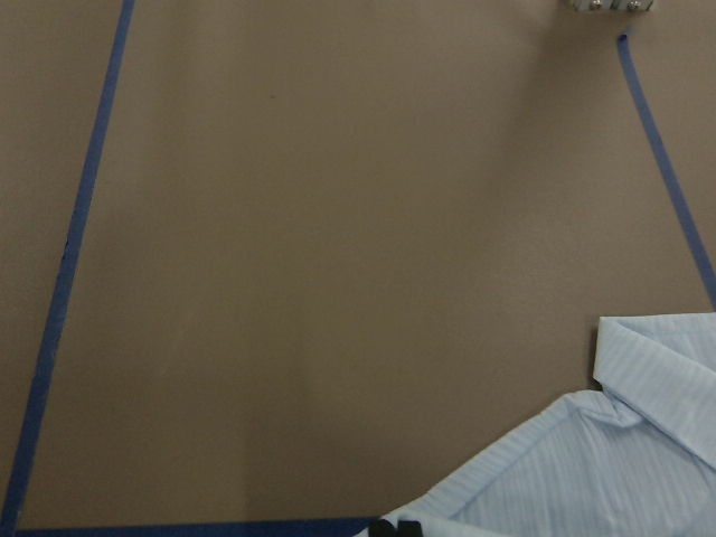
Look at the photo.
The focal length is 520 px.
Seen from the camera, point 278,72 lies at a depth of 395 mm.
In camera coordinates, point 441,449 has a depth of 277 mm.
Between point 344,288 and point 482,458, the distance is 123 mm.
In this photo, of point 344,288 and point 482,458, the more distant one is point 344,288.
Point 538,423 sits 282 mm from the camera.
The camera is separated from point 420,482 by 269 mm.
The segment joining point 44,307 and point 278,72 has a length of 230 mm.
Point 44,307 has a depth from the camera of 307 mm.
